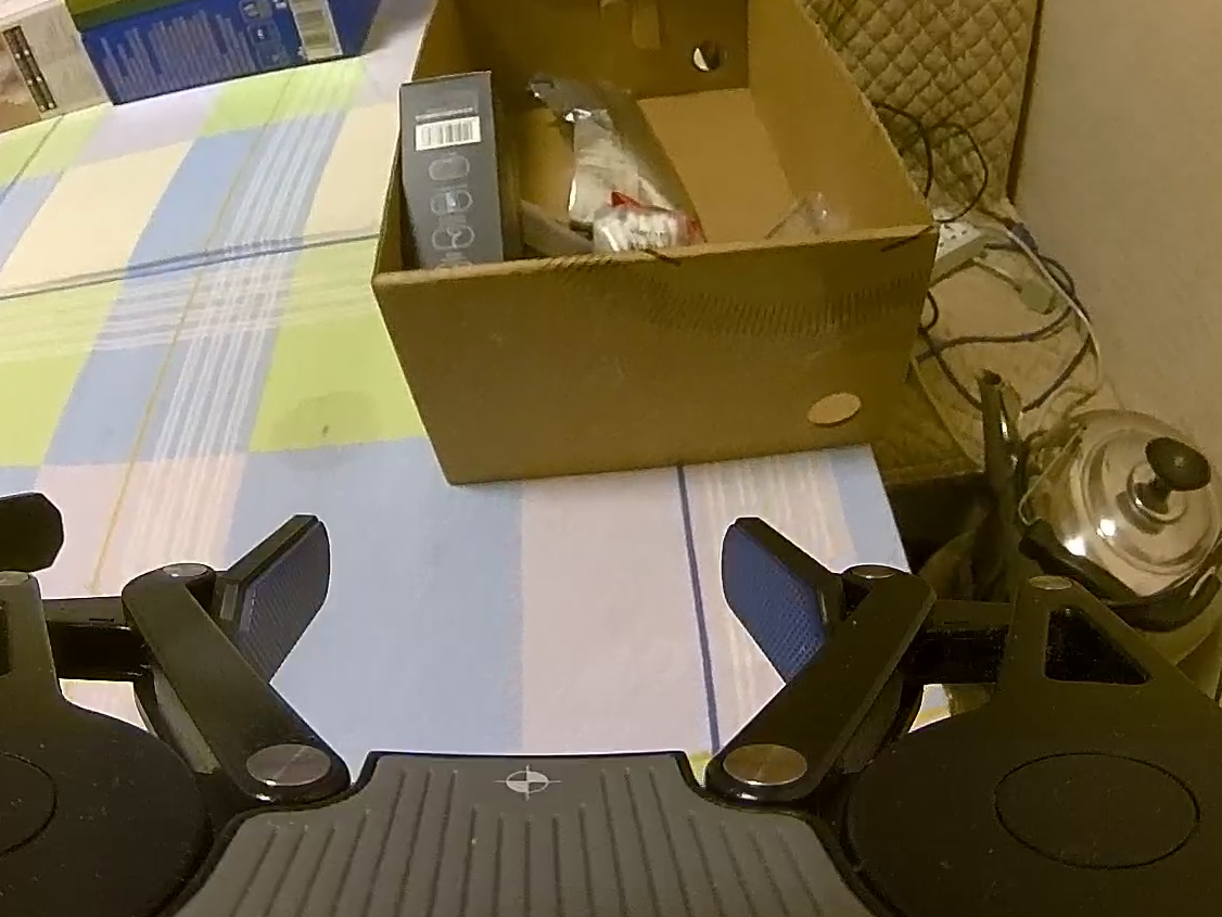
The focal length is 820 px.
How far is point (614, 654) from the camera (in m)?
0.314
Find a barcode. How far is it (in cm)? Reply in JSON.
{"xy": [446, 131], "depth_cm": 34.8}
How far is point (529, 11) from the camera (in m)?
0.544
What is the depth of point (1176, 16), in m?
0.537
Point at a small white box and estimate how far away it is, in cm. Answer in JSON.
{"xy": [17, 58], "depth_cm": 70.8}
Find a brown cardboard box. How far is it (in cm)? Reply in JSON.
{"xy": [747, 342], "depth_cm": 31.1}
